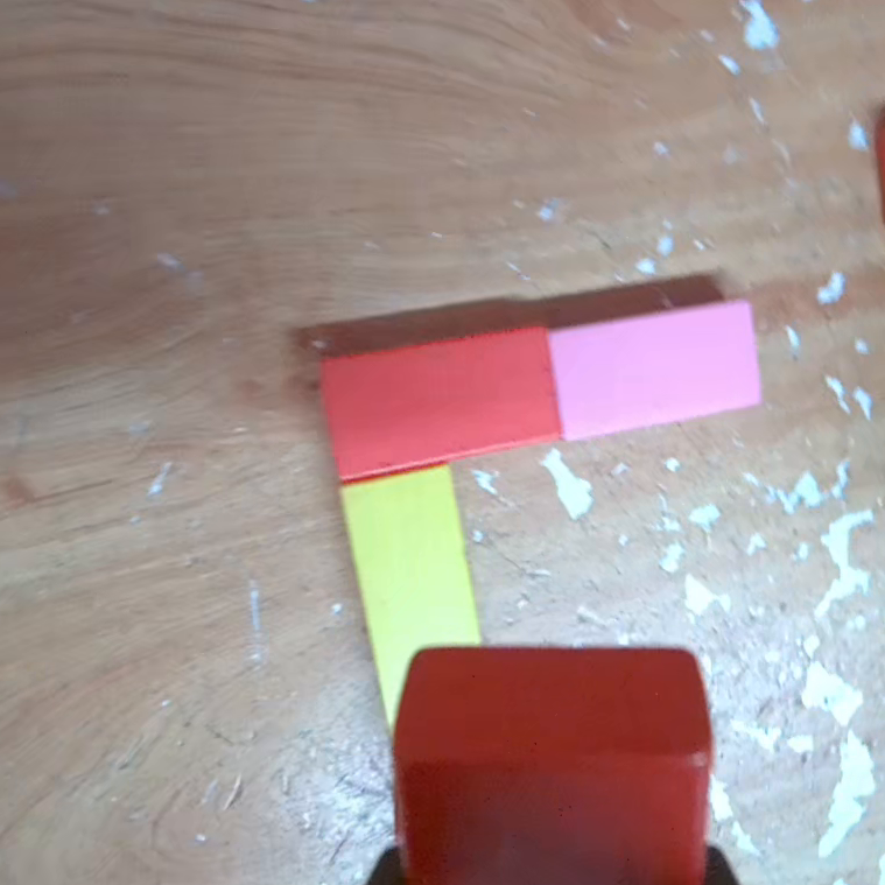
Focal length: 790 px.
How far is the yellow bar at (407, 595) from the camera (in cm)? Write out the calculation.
Real size ≈ 2.9 cm
Opposite edges: (362, 605), (472, 583)
Apparent size = sqrt((472 - 362)^2 + (605 - 583)^2) = 112 px
Depth = focal length * real size / apparent size = 790 * 2.9 / 112 = 20.5 cm
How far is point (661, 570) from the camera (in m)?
0.238
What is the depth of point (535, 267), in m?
0.222
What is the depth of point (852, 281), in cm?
24.6
